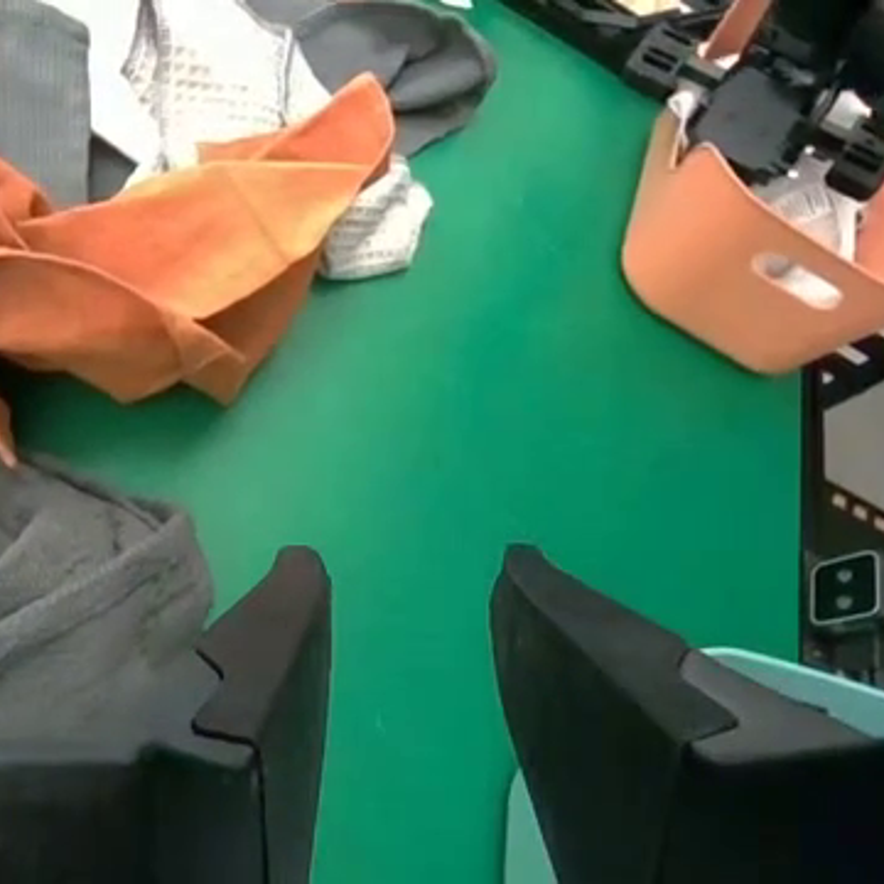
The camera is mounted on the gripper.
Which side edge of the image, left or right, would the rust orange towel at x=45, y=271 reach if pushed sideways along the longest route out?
Right
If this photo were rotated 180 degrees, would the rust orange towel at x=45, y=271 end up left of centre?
No
